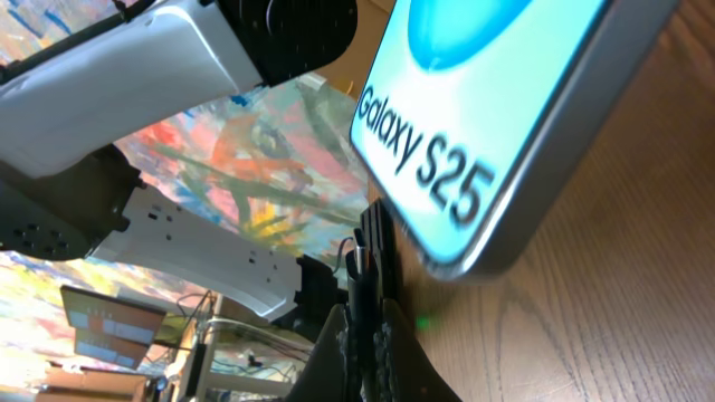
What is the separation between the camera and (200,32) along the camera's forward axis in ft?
0.59

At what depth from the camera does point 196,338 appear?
4.846ft

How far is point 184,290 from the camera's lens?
162.4 centimetres

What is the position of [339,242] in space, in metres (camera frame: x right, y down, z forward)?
(-0.060, 0.173, 1.443)

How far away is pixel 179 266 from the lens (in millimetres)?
332

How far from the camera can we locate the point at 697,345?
22.8 centimetres

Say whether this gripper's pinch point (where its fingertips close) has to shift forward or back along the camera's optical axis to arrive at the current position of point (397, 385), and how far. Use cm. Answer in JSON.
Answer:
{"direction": "back", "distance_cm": 3.4}

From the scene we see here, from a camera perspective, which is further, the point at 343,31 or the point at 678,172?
the point at 678,172

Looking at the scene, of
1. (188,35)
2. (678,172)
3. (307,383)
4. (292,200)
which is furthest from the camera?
(292,200)

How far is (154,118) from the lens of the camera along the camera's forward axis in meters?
0.22

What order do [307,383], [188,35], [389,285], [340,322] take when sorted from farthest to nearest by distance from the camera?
[389,285] > [188,35] > [340,322] > [307,383]

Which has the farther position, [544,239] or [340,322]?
[544,239]

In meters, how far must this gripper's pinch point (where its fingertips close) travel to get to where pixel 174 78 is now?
0.18

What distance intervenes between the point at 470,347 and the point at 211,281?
0.27 m

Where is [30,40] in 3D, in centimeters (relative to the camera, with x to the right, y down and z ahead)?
(-71.3, -35.0, 79.3)

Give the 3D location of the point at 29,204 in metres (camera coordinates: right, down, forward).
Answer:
(-0.219, 0.004, 0.242)

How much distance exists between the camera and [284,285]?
39.5 cm

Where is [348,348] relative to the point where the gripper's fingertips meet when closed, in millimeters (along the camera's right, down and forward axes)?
(-1, -4, -21)

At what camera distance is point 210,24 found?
17.7 centimetres

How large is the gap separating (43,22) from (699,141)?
109.5cm

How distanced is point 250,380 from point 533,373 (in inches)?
54.84

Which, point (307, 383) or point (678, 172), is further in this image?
point (678, 172)

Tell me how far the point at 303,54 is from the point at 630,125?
0.950 ft

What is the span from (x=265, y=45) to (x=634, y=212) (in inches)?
11.76

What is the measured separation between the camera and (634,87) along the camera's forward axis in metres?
0.32

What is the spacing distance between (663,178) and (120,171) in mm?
438

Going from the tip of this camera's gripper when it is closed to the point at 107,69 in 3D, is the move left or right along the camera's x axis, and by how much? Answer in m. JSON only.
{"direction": "left", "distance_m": 0.133}
